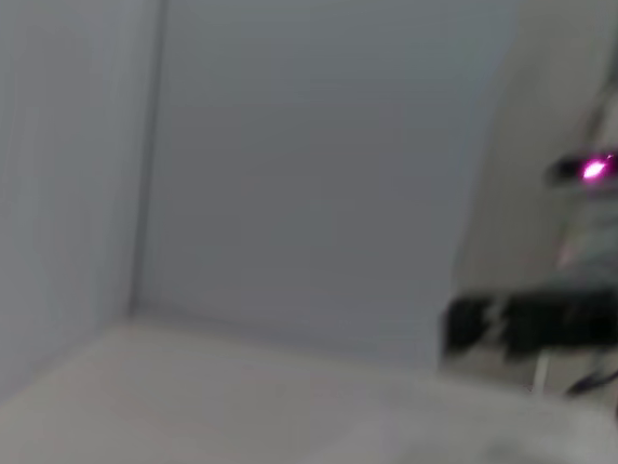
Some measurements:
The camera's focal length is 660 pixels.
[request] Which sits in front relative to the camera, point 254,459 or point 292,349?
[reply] point 254,459
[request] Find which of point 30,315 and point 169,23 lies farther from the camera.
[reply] point 169,23
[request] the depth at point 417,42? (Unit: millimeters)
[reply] 715 millimetres
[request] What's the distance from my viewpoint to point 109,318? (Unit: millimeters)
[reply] 779 millimetres
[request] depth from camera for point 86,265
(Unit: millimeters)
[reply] 712 millimetres
